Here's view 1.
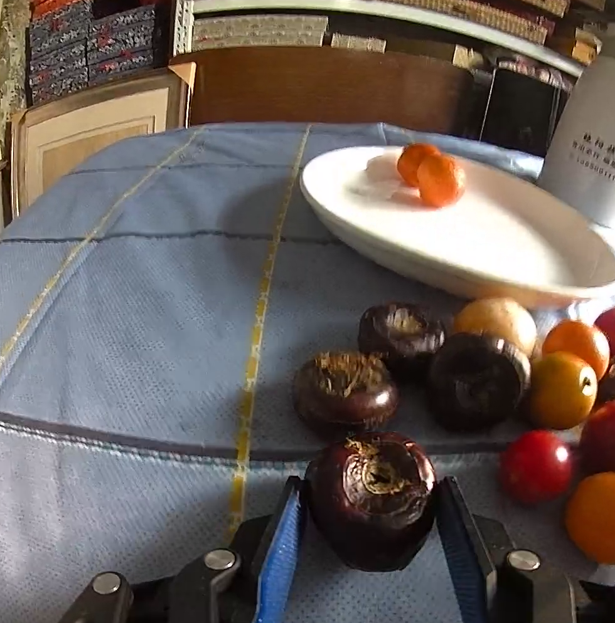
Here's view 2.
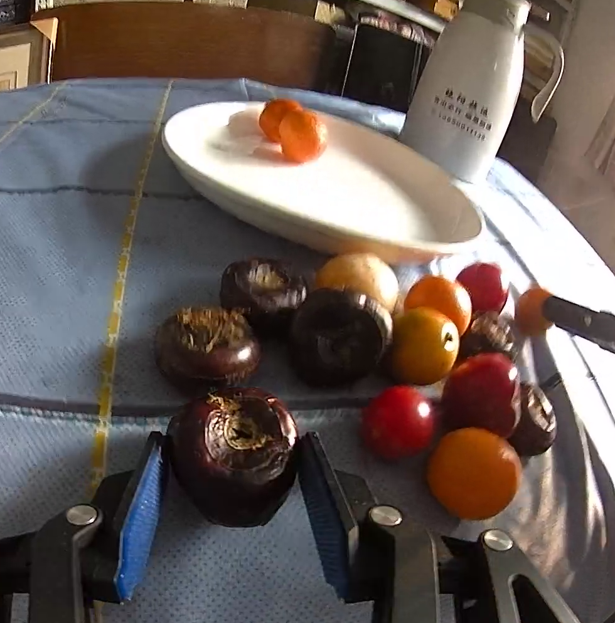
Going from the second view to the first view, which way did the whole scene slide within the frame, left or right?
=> Right.
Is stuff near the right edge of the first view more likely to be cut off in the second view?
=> No.
